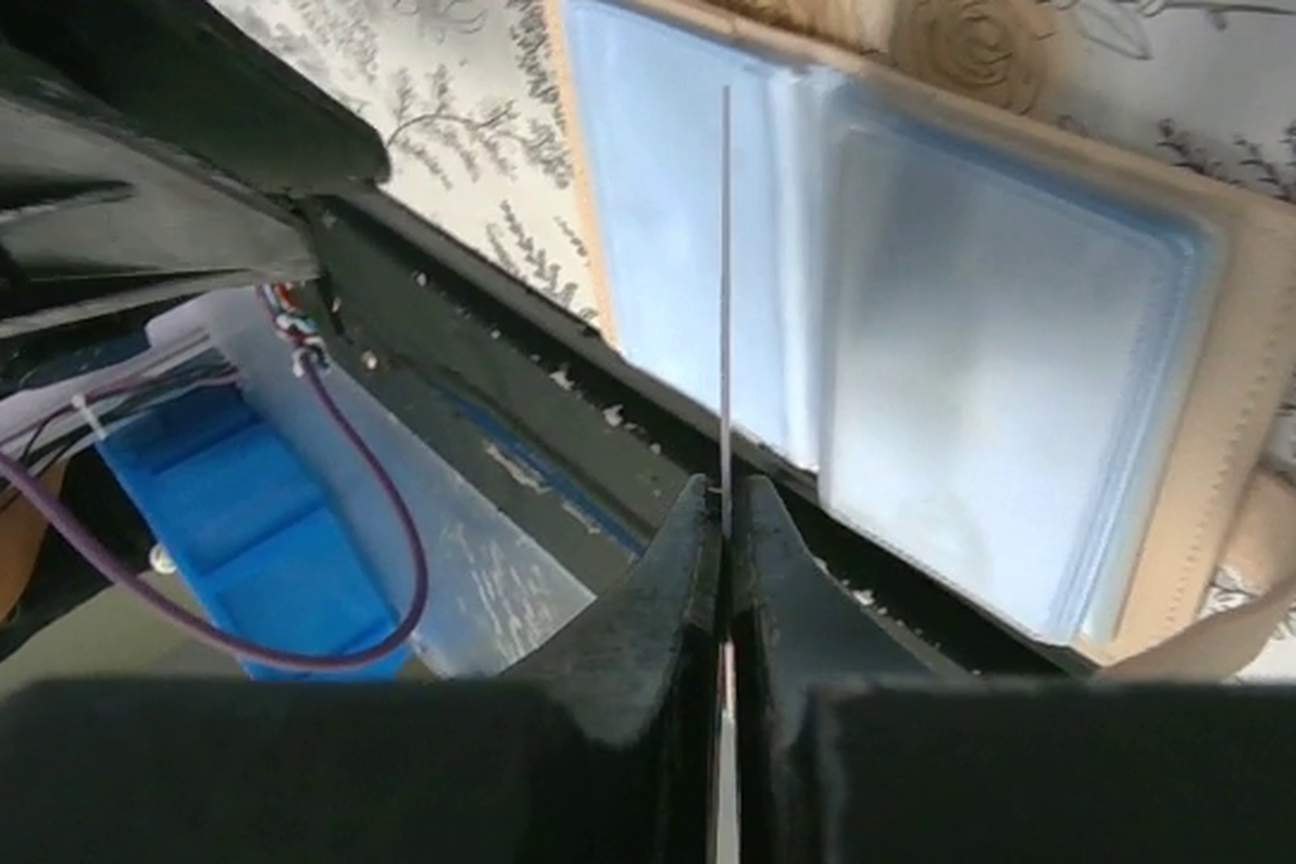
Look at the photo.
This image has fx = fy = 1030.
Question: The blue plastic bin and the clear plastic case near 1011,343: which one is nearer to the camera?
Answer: clear plastic case

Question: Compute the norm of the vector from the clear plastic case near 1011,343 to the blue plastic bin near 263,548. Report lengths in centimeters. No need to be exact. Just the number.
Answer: 74

